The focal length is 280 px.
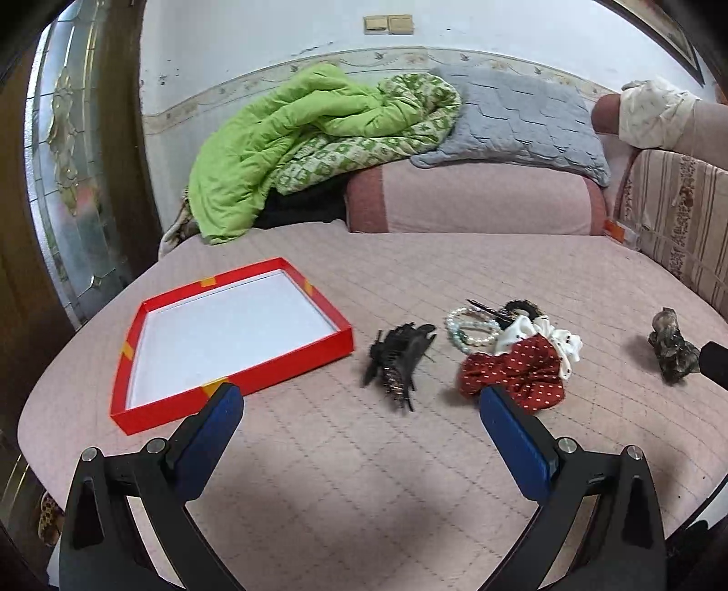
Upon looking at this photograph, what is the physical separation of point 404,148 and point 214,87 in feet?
2.668

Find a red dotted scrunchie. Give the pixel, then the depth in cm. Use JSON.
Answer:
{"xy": [514, 371], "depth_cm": 20.3}

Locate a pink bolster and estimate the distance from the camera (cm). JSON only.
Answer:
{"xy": [473, 200], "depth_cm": 62.8}

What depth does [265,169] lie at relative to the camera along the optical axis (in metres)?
0.657

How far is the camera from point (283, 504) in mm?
149

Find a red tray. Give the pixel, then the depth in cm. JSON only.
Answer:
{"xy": [291, 366], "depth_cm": 24.8}

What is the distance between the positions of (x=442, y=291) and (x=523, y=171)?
52.1 cm

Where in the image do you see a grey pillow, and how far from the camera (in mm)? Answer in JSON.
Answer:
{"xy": [514, 118], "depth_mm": 566}

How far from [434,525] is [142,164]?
1337 millimetres

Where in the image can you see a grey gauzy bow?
(673, 350)

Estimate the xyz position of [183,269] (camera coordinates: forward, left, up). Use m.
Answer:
(0.545, 0.408, 0.081)

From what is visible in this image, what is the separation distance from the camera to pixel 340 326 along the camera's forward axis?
0.302m

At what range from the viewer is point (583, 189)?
58.1 cm

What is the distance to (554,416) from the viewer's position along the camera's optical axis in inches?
7.28

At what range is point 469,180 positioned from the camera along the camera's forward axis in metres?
0.620

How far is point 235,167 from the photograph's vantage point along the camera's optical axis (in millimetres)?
626

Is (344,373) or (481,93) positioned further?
(481,93)

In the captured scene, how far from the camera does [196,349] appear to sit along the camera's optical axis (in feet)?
0.955

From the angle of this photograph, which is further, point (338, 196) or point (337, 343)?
point (338, 196)

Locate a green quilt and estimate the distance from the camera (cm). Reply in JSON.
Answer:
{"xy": [291, 150], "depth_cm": 68.1}

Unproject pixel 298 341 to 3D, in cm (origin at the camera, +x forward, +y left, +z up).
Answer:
(29.9, 6.9, -4.0)

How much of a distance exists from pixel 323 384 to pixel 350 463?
0.289ft

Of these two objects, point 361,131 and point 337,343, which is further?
point 361,131
